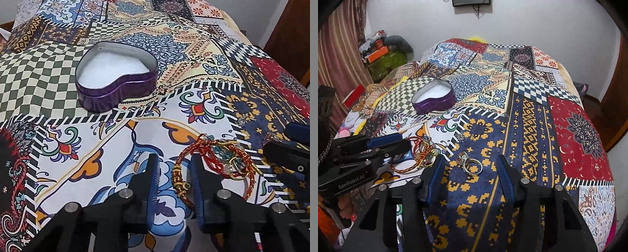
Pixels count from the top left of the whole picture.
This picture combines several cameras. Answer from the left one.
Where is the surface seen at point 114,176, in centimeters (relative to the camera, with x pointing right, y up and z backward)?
(-3.4, -4.2, -14.3)

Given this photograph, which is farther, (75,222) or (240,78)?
(240,78)

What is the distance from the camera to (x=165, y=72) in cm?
24.1

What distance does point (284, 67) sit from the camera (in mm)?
1537

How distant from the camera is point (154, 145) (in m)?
0.143

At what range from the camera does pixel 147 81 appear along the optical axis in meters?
0.201

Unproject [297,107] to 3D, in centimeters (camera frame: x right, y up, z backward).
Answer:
(22.0, 2.5, -21.7)

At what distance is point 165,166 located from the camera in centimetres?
12.6

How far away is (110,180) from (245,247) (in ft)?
0.379

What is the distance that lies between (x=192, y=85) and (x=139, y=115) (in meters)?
0.066

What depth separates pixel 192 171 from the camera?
0.345 ft

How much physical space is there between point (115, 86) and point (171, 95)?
6.0 centimetres

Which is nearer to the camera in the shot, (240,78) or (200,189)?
(200,189)

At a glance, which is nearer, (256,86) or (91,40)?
(256,86)

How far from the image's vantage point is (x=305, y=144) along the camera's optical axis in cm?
14.0

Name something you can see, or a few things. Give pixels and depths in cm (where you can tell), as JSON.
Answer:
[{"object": "red-and-gold bracelet", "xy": [214, 160]}, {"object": "purple heart-shaped tin", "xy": [118, 80], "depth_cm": 18.2}]

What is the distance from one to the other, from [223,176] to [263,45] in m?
2.357

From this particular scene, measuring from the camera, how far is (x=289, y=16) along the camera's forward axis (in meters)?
1.304
